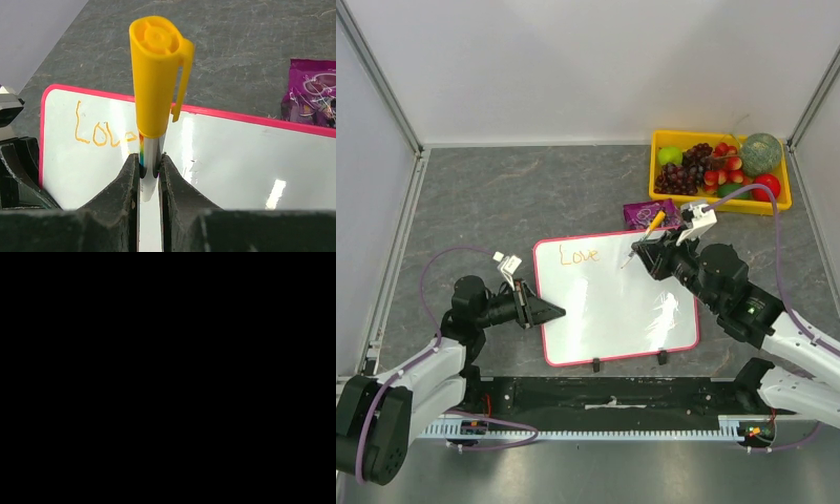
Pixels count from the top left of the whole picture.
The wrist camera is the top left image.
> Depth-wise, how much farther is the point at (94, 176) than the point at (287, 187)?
8.3 centimeters
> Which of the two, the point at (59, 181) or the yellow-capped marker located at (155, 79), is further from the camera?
the point at (59, 181)
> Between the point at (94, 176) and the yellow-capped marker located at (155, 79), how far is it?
24.2 centimeters
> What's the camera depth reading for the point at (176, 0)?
60.9 centimeters
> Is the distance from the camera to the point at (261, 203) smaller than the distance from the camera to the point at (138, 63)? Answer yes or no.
no
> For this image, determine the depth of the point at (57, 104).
30.6 centimeters
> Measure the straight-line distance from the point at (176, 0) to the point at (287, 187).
52.4 centimeters
